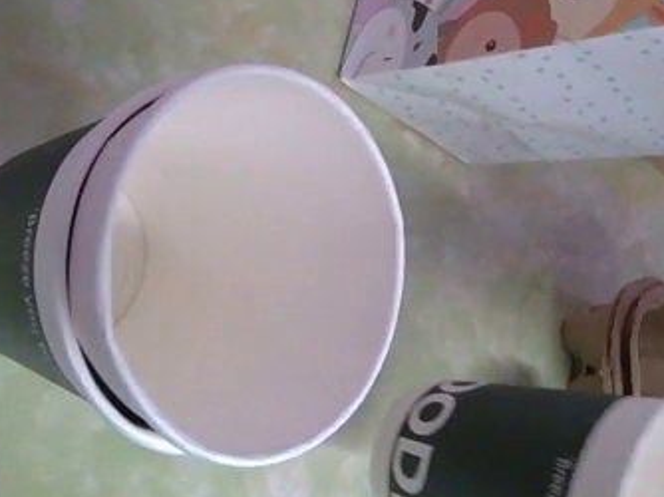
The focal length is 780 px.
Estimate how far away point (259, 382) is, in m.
0.200
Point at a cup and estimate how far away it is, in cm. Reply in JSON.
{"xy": [187, 261], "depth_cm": 25.3}
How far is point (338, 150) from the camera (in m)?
0.200
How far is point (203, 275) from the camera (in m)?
0.246
